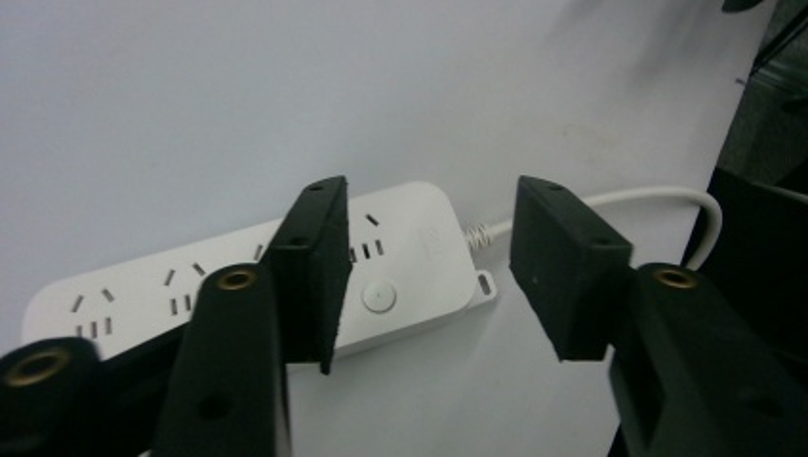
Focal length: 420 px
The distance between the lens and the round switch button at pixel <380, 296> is 18.6 centimetres.
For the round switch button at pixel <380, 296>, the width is 1.5 centimetres.
